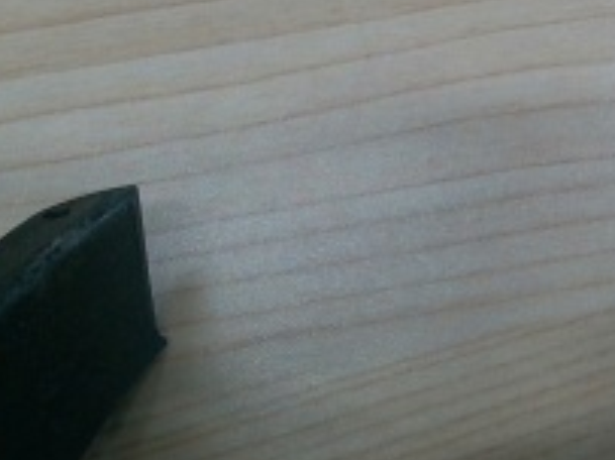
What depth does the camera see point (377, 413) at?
About 9.4 cm.
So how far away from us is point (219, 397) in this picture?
Somewhere near 9.8 cm.
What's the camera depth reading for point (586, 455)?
That's 8.8 cm.
